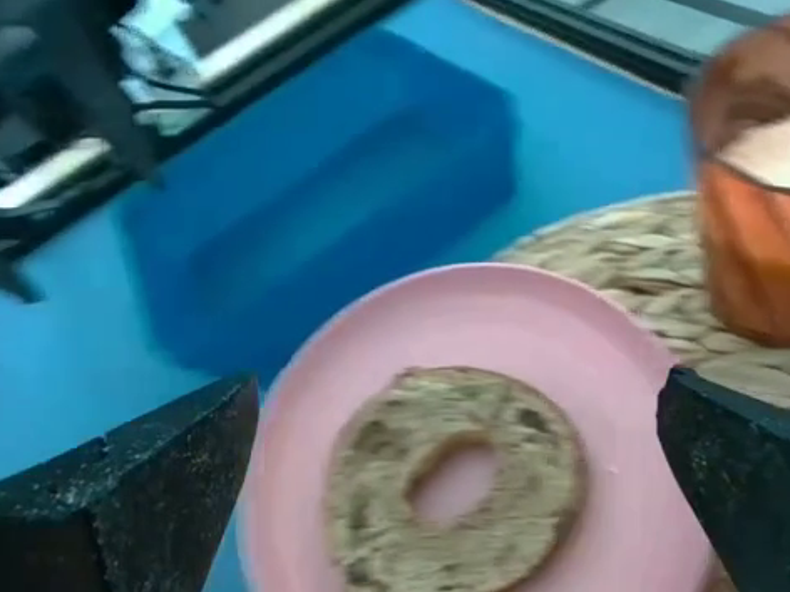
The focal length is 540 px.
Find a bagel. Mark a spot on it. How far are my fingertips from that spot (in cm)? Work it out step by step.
Where the fingertips would meet: at (453, 390), depth ~ 10.9 cm
Bagel: at (444, 408), depth ~ 24.3 cm
Ahead = object depth - fingertip depth = 24.3 - 10.9 = 13.4 cm
Right of the fingertips ~ 0.9 cm
Down from the fingertips ~ 3.1 cm
Total distance = sqrt(ahead**2 + right**2 + down**2) = sqrt(13.4**2 + 0.9**2 + 3.1**2) = 13.8 cm
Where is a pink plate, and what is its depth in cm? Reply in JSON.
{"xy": [501, 318], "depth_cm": 27.8}
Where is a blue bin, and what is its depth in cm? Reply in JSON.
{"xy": [315, 201], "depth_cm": 43.3}
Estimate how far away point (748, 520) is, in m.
0.080
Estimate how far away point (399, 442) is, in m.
0.245
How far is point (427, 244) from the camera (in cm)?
34.3
